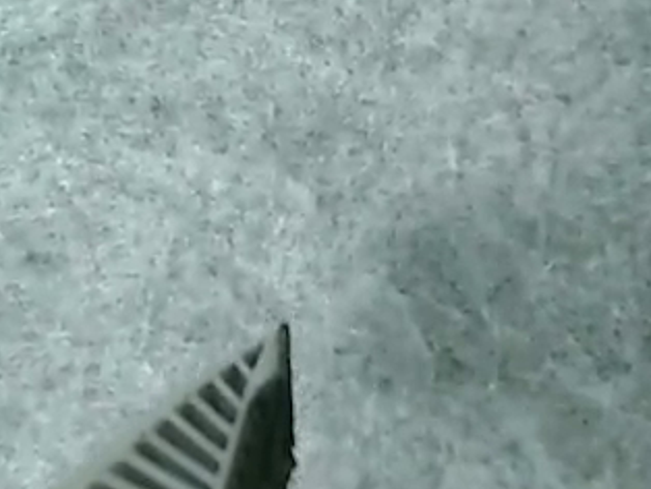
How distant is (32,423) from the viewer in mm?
171

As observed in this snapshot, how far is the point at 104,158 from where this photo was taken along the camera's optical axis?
0.172m

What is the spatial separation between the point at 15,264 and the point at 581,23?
0.111m

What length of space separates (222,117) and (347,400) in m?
0.056

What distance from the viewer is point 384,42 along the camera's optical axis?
0.556 feet

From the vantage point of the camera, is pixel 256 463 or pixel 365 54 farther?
pixel 365 54

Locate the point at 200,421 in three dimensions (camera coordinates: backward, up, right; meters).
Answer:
(-0.107, -0.020, -0.014)

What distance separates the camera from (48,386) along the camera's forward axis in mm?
171

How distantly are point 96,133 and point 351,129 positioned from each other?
0.046 meters

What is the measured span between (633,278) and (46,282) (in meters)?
0.104

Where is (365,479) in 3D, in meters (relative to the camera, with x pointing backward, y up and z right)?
(-0.165, -0.041, 0.007)

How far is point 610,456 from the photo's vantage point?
0.161 m

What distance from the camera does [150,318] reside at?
0.170m

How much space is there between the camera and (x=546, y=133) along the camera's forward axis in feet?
0.543

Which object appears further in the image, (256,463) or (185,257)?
(185,257)

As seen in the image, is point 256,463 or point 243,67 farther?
point 243,67

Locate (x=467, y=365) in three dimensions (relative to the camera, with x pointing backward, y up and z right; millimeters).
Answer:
(-165, -21, 25)

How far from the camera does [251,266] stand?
16.9 centimetres

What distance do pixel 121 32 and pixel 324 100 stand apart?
40 millimetres

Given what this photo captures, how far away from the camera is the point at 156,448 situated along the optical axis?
0.334ft

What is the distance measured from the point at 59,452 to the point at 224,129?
0.064 meters
